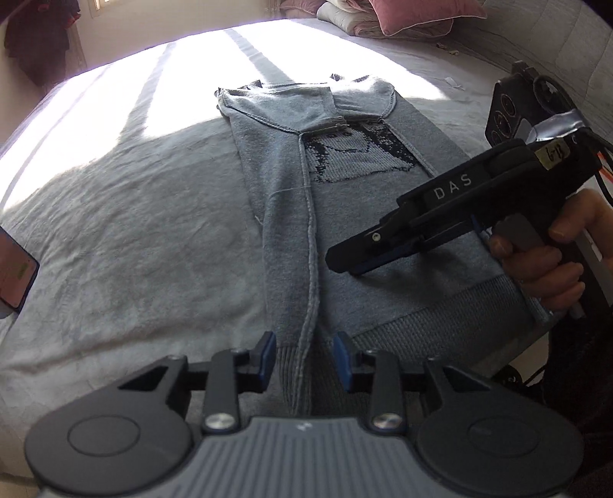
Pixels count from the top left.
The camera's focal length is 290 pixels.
Q: Which is nearest the camera out of the spot at pixel (250, 153) and the spot at pixel (100, 272)?
A: the spot at pixel (250, 153)
B: the spot at pixel (100, 272)
A: B
Q: Find the real distance, not the image one, between the spot at pixel (179, 317) and the spot at pixel (100, 272).
A: 107 mm
B: 186 mm
A: A
Q: How distant is the spot at pixel (306, 249) from the spot at pixel (174, 326)?
A: 118 mm
B: 239 mm
A: A
